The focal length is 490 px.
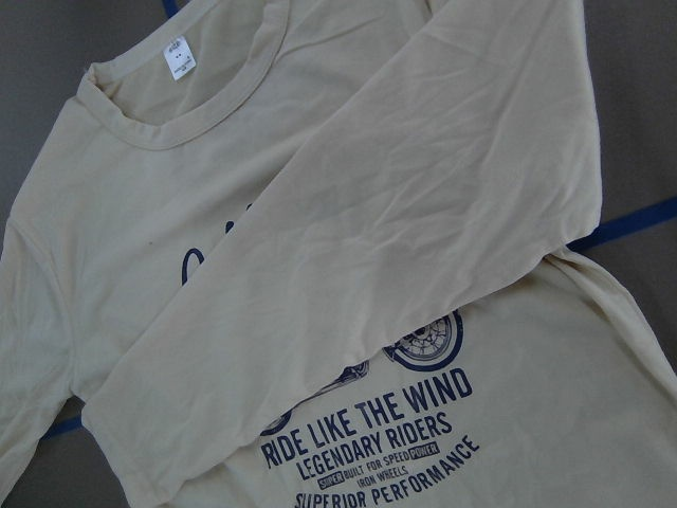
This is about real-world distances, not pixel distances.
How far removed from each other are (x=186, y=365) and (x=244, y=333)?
0.06 metres

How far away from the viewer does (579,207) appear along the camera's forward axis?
0.24 m

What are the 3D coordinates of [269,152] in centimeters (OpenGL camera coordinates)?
(-4.7, 6.6, -32.5)

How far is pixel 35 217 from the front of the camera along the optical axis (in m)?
0.42

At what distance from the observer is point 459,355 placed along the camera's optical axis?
0.930 feet

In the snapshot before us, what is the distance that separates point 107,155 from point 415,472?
0.32 metres

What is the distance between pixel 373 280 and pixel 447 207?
61 millimetres

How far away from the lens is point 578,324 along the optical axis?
257mm

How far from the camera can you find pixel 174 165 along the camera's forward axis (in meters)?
0.36

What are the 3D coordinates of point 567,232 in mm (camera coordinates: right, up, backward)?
(112, 10, -241)

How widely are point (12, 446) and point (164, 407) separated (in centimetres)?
19.5

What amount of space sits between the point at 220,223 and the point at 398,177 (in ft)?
0.44

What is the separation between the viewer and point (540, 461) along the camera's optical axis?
26.9cm

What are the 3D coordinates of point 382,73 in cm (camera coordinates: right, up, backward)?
(2.4, 10.3, -28.1)

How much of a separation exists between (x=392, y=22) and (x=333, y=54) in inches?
1.59

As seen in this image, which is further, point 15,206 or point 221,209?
point 15,206

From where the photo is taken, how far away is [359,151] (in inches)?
11.43

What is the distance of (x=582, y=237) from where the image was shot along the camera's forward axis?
0.24 metres

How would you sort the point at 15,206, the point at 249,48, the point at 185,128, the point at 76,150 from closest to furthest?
the point at 249,48
the point at 185,128
the point at 76,150
the point at 15,206

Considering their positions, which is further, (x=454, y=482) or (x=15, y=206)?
(x=15, y=206)

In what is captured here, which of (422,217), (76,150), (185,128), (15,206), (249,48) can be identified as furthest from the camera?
(15,206)

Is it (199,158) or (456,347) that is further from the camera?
(199,158)

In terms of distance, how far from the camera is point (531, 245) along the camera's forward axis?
24.9 centimetres
